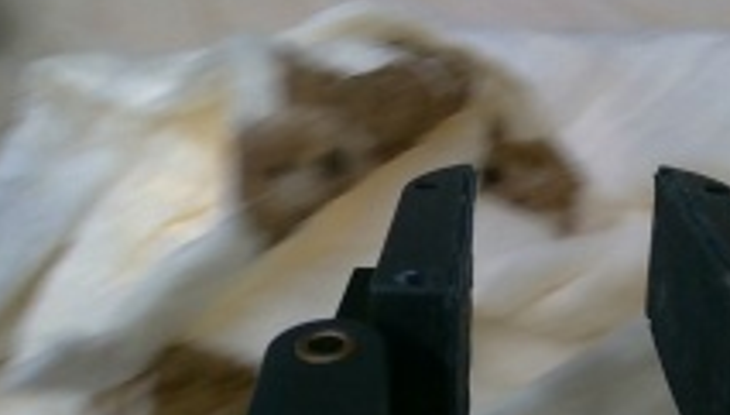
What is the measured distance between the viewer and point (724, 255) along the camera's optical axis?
0.236 feet

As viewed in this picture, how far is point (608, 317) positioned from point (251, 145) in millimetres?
89

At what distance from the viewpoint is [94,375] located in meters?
0.180

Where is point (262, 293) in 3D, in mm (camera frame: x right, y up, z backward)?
(-23, -20, -180)

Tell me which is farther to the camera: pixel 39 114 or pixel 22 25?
pixel 22 25

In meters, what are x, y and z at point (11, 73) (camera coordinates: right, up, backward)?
(-0.107, 0.042, -0.248)

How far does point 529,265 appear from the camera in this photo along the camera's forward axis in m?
0.165

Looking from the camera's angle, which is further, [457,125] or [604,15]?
[604,15]

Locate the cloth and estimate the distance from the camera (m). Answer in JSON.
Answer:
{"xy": [279, 173], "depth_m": 0.175}

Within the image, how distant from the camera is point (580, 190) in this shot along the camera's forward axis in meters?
0.174

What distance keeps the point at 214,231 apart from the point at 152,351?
30 millimetres

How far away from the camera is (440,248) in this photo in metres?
0.081

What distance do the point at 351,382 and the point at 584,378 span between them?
3.31 inches

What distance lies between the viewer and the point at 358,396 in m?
0.064

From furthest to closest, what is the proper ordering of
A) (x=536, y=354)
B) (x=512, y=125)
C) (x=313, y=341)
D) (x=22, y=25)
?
(x=22, y=25) > (x=512, y=125) > (x=536, y=354) > (x=313, y=341)

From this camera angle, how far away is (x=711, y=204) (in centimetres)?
8.3

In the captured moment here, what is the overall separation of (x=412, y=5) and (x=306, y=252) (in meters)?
0.089

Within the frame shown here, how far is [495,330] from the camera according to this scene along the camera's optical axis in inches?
6.55
